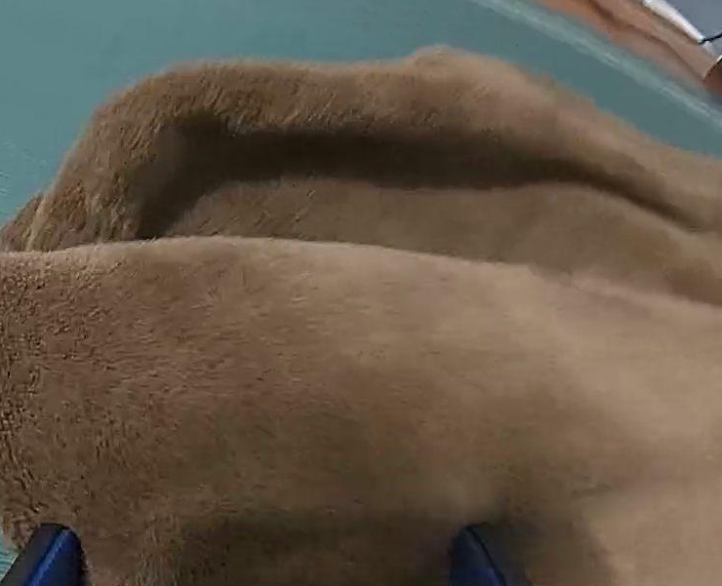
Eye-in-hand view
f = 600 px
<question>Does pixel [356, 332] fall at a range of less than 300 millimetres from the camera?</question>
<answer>Yes.</answer>
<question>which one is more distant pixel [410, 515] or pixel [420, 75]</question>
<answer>pixel [420, 75]</answer>
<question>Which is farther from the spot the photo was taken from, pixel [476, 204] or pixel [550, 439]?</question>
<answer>pixel [476, 204]</answer>
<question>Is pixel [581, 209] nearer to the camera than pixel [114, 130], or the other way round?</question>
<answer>pixel [114, 130]</answer>
